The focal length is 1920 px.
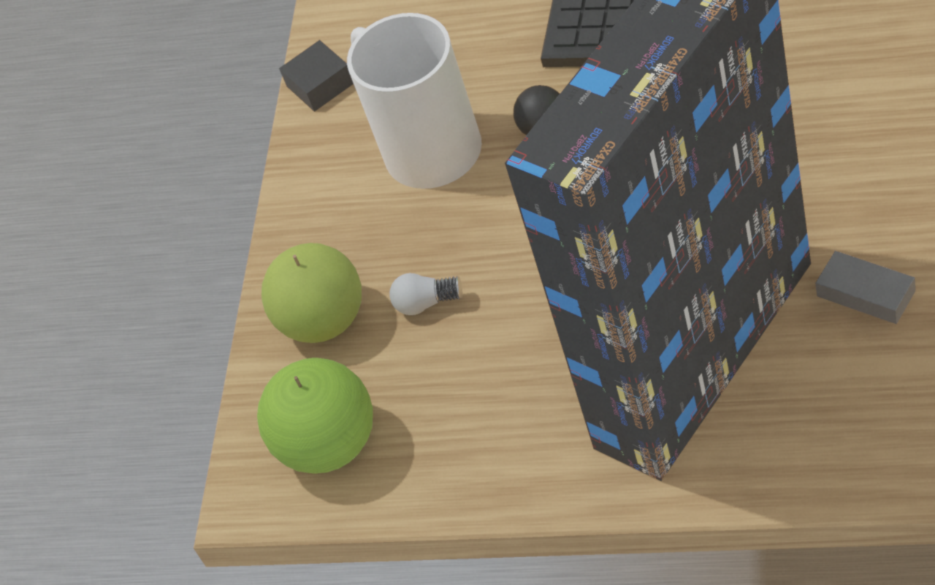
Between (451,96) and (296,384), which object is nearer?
(296,384)

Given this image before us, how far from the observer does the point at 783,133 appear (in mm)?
1179

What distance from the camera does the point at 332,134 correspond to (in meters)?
1.469

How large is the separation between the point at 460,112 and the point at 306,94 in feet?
0.504

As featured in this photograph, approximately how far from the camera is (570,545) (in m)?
1.228

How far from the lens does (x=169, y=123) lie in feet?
8.539

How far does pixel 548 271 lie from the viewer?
3.578 feet

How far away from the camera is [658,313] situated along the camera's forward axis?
1.125 metres

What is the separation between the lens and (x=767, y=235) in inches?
47.93

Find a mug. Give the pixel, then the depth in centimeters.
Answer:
(419, 112), 135.2 centimeters

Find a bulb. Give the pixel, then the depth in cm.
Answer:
(422, 292), 132.8 cm

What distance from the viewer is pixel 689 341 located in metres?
1.179

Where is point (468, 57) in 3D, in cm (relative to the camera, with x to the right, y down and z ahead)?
(0.1, -18.2, 148.7)

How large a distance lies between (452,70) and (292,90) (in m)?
0.195

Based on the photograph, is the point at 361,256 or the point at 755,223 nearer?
the point at 755,223

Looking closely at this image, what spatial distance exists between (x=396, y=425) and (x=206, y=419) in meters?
1.031

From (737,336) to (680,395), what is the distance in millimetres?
69

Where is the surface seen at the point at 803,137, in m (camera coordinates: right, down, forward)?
(0.240, -0.110, 1.367)

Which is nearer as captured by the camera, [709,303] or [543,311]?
[709,303]
